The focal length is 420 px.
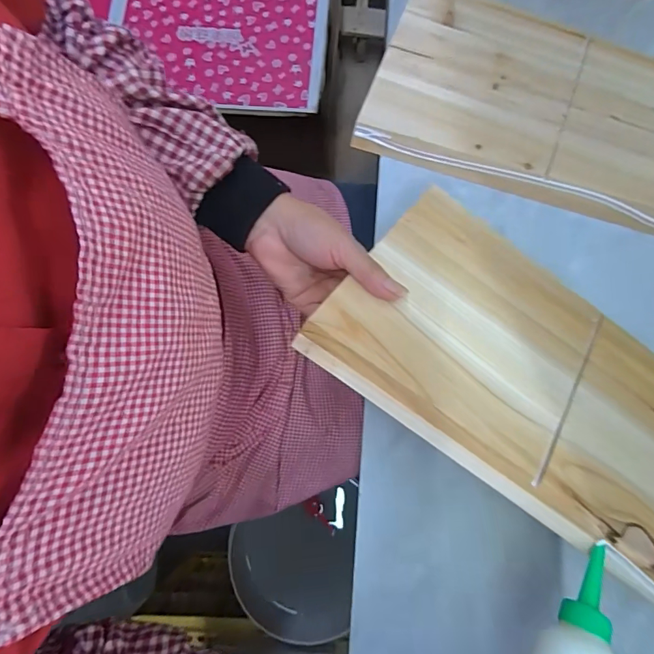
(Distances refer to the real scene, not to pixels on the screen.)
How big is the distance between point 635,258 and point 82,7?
0.514m

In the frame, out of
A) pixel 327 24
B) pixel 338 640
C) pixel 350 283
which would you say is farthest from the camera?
pixel 327 24

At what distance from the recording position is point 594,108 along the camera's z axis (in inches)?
16.48

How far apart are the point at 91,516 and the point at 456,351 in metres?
0.255

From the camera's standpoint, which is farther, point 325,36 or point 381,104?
point 325,36

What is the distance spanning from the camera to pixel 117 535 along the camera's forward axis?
20.1cm

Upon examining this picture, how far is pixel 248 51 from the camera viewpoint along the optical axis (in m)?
0.788

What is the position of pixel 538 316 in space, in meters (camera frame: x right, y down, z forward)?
(0.188, -0.010, 0.363)

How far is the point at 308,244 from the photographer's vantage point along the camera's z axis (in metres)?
0.329

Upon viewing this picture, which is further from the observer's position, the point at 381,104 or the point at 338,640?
the point at 338,640

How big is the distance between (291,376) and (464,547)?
24.5 cm

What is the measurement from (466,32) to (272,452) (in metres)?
0.511

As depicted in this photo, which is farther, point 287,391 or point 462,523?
point 287,391

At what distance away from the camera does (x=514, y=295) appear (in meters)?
0.367

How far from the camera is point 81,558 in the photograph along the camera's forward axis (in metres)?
0.185

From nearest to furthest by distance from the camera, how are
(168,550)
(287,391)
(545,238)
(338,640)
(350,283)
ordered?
(350,283) < (545,238) < (287,391) < (338,640) < (168,550)

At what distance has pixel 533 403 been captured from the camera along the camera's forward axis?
0.324 metres

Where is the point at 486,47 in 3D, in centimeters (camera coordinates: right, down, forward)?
(17.4, -30.3, 43.6)

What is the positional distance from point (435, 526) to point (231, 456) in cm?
21.7

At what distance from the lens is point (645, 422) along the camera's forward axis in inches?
13.24

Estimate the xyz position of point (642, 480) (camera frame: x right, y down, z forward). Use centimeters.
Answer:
(23.9, 11.5, 31.2)

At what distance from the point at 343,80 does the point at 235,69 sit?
61.6 cm

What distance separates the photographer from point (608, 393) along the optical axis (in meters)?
0.342
